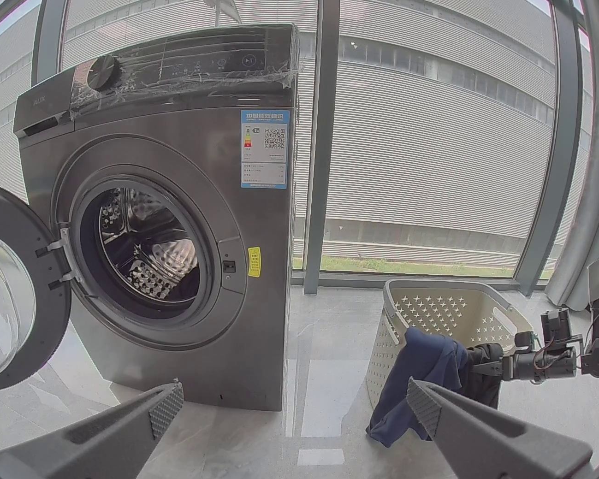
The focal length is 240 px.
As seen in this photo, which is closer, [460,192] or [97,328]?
[97,328]

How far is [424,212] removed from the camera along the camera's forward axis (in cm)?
118.8

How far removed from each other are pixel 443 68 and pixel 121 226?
1.48 m

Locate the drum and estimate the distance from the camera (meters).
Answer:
[142,247], 0.690 meters

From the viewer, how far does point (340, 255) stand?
1265mm

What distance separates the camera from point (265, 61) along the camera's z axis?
0.28 m

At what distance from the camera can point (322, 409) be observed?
58.5 cm

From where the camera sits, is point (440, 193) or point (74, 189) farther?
point (440, 193)

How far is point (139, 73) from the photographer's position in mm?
272

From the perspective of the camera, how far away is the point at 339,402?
24.08 inches

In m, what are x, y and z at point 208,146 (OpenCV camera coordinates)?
(-0.128, -0.135, 0.322)

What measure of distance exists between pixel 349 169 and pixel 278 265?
847 millimetres

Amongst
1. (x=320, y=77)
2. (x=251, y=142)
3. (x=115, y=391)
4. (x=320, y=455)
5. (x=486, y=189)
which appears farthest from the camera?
(x=486, y=189)

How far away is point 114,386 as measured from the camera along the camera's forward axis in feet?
1.79

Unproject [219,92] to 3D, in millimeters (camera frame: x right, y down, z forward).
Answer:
(-106, -201, 291)

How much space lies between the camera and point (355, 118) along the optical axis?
1018 millimetres

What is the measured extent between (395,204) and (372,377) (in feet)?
2.77

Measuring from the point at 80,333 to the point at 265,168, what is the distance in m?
0.66
